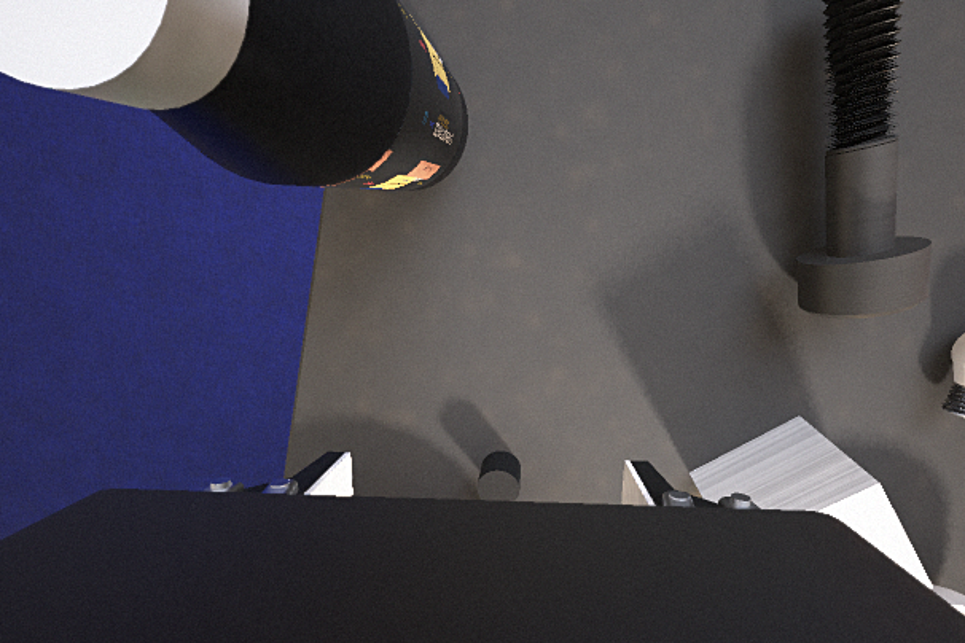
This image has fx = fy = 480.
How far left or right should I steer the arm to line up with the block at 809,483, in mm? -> right: 118 millimeters
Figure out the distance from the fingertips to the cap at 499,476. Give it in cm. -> approximately 6.2 centimeters
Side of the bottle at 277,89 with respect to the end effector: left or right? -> left
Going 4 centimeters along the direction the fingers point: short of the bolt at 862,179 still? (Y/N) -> N
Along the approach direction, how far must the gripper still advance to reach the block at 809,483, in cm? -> approximately 3.0 centimeters
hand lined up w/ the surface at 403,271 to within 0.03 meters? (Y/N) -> N
